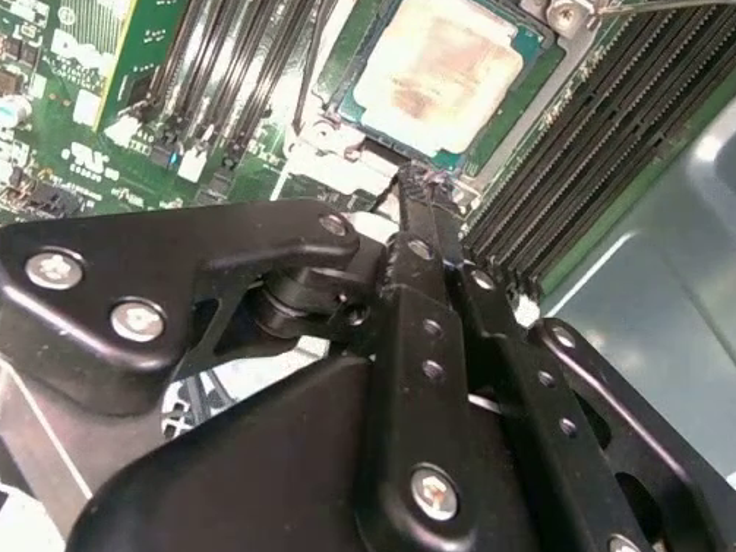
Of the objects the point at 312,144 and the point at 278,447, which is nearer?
the point at 278,447

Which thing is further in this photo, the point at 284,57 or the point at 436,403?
the point at 284,57

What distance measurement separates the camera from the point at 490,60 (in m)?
0.174

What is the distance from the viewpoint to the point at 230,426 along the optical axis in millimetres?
67

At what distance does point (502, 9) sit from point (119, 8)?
11.8 cm

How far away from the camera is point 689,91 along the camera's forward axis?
0.186 meters

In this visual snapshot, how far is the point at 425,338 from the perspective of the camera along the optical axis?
0.293 feet

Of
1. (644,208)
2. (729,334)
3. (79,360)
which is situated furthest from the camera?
(644,208)

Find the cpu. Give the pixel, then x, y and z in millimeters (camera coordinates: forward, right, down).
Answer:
(442, 57), at (174, 23, -67)

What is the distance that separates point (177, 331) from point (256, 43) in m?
0.134

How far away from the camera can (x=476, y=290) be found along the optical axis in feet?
0.407

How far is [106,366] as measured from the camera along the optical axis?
6.5cm

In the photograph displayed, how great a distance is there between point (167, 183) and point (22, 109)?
0.052 meters

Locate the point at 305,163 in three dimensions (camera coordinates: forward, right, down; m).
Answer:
(0.197, -0.021, -0.039)

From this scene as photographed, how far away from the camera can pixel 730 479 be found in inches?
5.69

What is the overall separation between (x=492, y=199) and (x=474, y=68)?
0.053 metres

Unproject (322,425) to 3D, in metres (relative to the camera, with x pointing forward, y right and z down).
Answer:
(0.073, -0.006, 0.018)

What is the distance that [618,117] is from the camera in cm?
19.1
